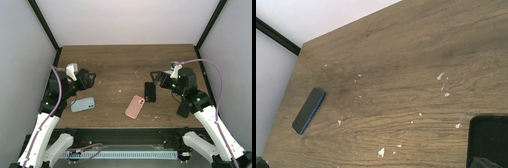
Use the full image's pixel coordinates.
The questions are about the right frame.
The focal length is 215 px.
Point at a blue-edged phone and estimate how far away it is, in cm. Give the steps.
Pixel: (309, 110)
Opposite edges: (296, 131), (321, 88)
Apparent span = sqrt((321 - 296)^2 + (131 - 88)^2) = 50 px
Real span: about 15.1 cm
Depth = focal length * real span / apparent span = 215 * 15.1 / 50 = 64.9 cm
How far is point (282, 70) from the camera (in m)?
0.913
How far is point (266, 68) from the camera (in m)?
0.859
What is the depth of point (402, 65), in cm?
51.5
